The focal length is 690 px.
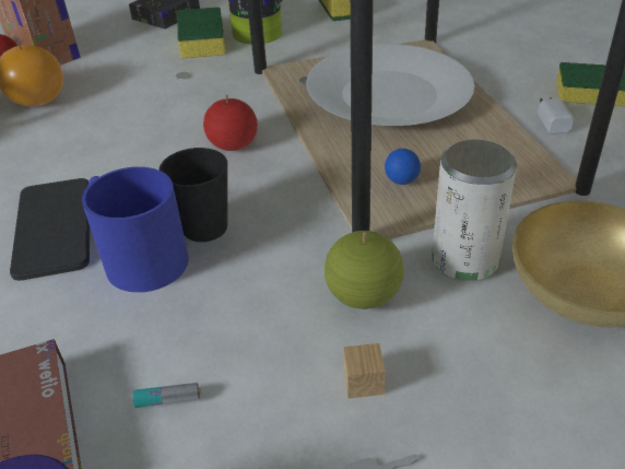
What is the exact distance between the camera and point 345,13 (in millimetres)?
1107

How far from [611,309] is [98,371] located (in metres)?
0.452

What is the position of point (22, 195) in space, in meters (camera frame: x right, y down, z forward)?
(-0.312, -0.042, 0.775)

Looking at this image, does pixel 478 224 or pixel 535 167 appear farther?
pixel 535 167

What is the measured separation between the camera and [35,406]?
1.743 feet

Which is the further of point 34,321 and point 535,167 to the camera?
point 535,167

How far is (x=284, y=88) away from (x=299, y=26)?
207 mm

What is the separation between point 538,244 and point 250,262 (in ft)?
0.922

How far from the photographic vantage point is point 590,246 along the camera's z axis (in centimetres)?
66.7

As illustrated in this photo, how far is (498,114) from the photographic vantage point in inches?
34.26

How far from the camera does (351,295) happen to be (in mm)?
600

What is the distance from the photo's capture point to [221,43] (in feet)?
3.342

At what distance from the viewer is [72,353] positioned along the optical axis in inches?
24.06

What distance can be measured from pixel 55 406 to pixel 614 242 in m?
0.516

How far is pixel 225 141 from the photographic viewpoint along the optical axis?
0.808 m

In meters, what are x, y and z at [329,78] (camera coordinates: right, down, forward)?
(0.023, -0.209, 0.931)
